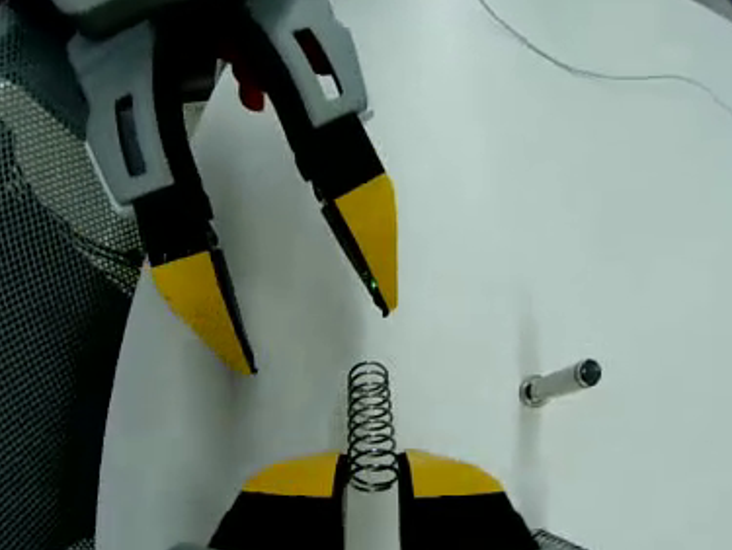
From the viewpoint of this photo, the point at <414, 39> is 0.299 m away.
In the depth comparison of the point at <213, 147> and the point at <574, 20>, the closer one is the point at <213, 147>.
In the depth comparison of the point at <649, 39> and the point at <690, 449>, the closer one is the point at <690, 449>.
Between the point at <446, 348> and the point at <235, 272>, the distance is 0.119 m.
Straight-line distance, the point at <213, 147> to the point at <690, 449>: 0.363 m.
